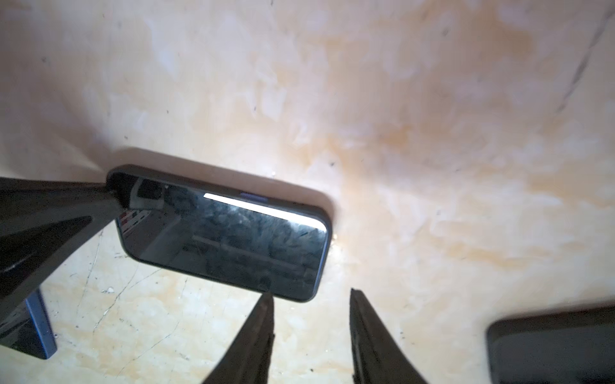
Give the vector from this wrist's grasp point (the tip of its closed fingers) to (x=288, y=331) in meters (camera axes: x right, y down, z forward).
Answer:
(-0.020, 0.066, 0.091)

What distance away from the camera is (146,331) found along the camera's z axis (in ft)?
0.68

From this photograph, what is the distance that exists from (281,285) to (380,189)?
3.86 inches

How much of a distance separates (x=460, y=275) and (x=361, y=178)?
3.74 inches

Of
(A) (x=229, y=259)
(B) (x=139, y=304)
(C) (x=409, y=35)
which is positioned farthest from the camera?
(B) (x=139, y=304)

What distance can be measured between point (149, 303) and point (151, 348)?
6.2cm

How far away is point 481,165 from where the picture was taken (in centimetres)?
12.0

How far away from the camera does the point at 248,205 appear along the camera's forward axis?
14.0cm

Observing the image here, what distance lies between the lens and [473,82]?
0.349ft

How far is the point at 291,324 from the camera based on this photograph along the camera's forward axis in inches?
7.15

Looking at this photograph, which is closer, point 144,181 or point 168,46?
point 168,46

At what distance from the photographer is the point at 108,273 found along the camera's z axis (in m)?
0.19

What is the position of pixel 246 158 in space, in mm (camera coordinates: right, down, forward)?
(-41, -17, 135)

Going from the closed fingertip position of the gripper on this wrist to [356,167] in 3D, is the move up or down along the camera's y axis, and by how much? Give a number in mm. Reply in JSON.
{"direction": "up", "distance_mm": 62}

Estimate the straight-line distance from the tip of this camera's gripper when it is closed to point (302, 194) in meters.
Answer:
0.07

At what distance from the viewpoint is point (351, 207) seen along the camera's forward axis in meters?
0.14

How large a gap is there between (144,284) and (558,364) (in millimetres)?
331

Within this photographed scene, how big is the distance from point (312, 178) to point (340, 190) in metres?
0.02

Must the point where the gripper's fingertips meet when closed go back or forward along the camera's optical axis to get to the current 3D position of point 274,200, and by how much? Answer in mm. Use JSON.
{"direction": "forward", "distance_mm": 47}

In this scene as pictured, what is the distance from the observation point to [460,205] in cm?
13.0

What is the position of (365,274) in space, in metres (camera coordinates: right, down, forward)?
(0.039, 0.059, 0.155)

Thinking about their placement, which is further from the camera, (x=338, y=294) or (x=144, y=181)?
(x=338, y=294)

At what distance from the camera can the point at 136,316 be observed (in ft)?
0.66

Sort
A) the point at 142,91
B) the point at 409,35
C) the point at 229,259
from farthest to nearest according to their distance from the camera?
the point at 229,259 > the point at 142,91 > the point at 409,35

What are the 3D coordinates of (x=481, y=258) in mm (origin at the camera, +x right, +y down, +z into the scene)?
(111, 44, 140)

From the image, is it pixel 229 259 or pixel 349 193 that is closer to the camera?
pixel 349 193

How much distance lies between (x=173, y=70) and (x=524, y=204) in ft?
0.71
